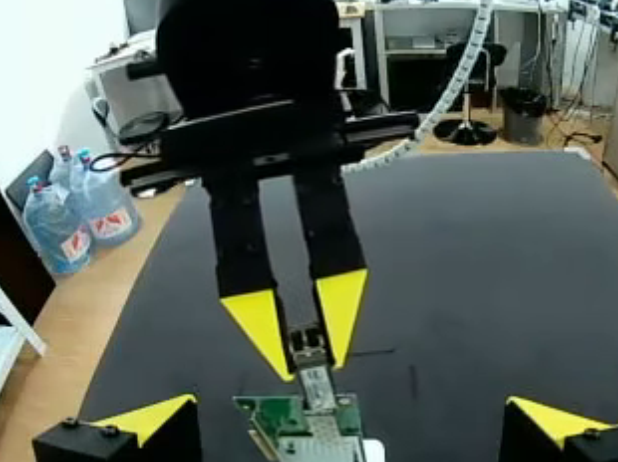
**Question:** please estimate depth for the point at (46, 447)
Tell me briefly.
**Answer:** Close to 6.8 cm.

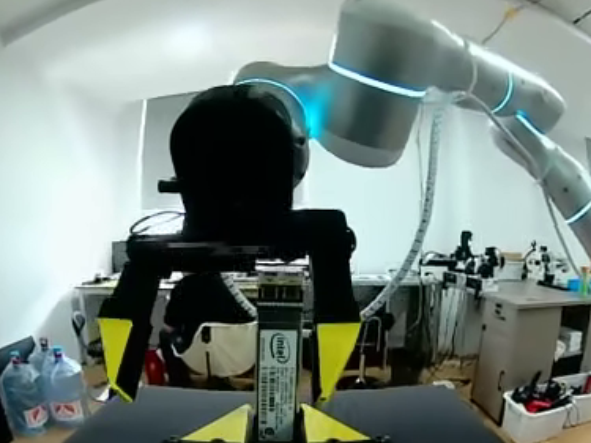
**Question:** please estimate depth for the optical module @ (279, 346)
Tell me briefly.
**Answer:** Close to 11.2 cm.

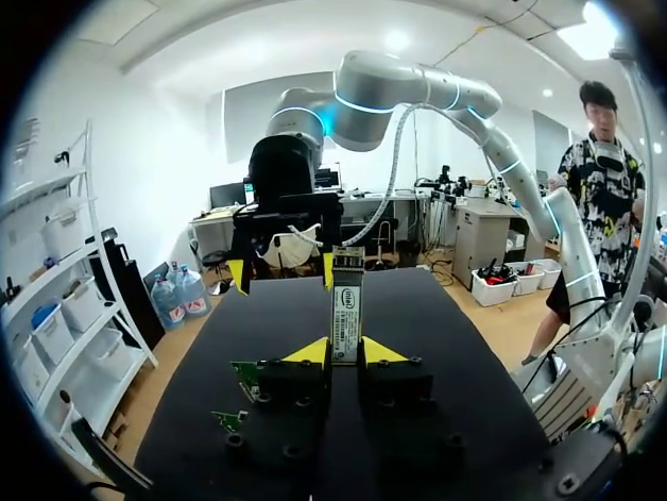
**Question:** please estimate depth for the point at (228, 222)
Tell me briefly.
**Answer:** Close to 315.7 cm.

